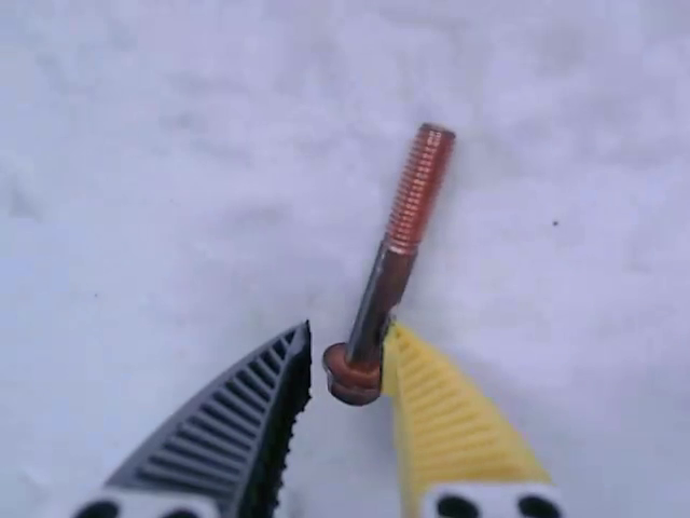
Question: between pixel (289, 321) and the copper bolt at (397, 232) which is further from camera
Answer: pixel (289, 321)

Question: From where the camera is, is pixel (52, 409) the more distant one compared to pixel (477, 77)? Yes or no?
Answer: Yes

Question: Pixel (169, 101) is how far from the camera in cm?
Answer: 13.4

Question: which one is more distant pixel (416, 331) or pixel (12, 425)
Answer: pixel (12, 425)

